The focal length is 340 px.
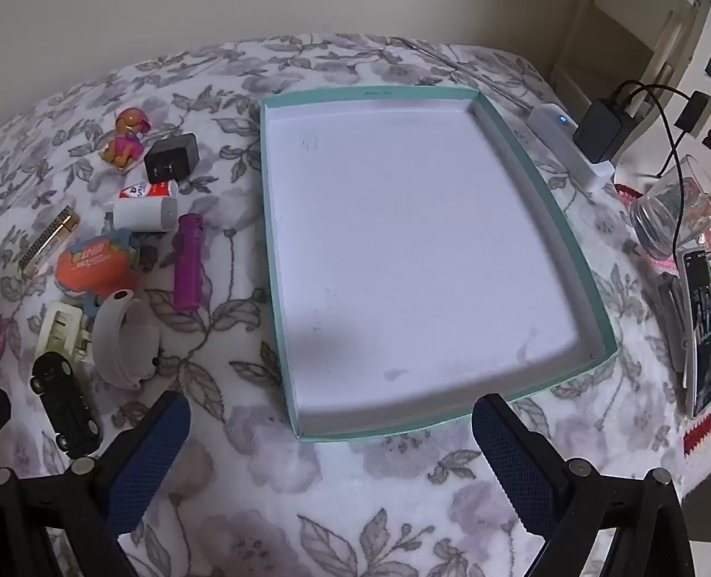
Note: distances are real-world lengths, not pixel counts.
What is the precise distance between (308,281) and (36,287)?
26.0 cm

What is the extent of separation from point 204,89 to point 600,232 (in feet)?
1.506

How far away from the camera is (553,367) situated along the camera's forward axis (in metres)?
0.212

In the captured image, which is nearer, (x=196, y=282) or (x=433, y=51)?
(x=196, y=282)

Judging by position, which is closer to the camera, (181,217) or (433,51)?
(181,217)

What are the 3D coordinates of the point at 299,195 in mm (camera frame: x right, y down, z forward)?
(-43, -73, 258)

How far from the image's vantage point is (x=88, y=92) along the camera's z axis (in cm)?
34.6

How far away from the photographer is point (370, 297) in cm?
22.5

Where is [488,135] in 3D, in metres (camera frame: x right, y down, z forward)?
(0.140, -0.158, 0.309)

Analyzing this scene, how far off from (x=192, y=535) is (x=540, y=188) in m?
0.367

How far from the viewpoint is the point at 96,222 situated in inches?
9.56

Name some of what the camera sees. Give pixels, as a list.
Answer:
- teal tray (439,425)

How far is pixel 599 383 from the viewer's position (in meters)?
0.210

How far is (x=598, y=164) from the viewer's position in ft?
0.914

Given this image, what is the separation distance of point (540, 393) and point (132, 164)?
16.23 inches

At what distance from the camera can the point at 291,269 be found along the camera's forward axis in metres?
0.230

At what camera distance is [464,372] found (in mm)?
207

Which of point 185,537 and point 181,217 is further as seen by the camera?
point 181,217
